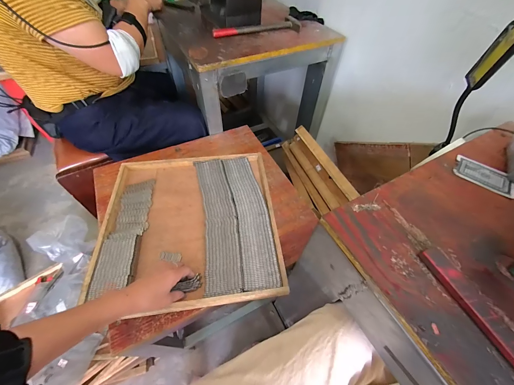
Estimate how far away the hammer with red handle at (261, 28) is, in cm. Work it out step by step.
Opposite edges: (212, 30), (300, 23)
Physical size ≈ 28.2 cm
Size in pixels = sqrt((300 - 212)^2 + (30 - 23)^2) = 88 px
Focal length ≈ 220 px
Distance from the camera = focal length * physical size / size in pixels = 220 * 28.2 / 88 = 70.5 cm
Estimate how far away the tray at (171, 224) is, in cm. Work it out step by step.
Opposite edges: (81, 289), (289, 287)
Physical size ≈ 50.8 cm
Size in pixels = sqrt((289 - 81)^2 + (289 - 287)^2) = 208 px
Distance from the camera = focal length * physical size / size in pixels = 220 * 50.8 / 208 = 53.7 cm
